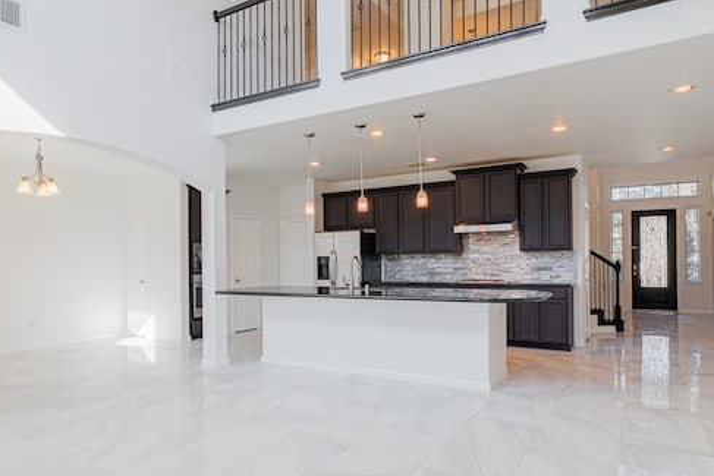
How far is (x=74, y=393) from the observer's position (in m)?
4.61

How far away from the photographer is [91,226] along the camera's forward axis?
8.01 m

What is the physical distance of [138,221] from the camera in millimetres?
8368

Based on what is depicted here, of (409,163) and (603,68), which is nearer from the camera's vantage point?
(603,68)

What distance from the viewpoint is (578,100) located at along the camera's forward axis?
4.62 m

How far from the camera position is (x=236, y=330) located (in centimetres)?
848

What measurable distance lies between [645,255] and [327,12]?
10302 mm

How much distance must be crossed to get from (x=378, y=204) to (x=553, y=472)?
19.1 feet

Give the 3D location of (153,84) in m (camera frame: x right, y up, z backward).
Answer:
(-2.14, 1.61, -5.23)

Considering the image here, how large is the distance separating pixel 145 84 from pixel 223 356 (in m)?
3.12

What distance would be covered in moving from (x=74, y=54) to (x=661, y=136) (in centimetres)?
640

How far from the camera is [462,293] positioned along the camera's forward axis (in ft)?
16.6

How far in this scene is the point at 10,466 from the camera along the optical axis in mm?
2899

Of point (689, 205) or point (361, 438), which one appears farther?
point (689, 205)

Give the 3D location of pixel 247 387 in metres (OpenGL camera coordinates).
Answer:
(-1.08, -1.47, -4.77)

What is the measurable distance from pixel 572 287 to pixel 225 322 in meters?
4.64

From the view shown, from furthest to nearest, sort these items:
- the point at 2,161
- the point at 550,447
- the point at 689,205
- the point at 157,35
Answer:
1. the point at 689,205
2. the point at 2,161
3. the point at 157,35
4. the point at 550,447

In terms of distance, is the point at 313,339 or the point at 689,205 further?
the point at 689,205

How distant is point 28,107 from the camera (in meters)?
4.16

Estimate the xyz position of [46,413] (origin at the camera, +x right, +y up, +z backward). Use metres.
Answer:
(-2.58, -1.46, -3.95)

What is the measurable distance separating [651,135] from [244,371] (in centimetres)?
545

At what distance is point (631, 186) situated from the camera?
1213 cm

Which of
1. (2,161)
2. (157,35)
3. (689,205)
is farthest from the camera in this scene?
(689,205)
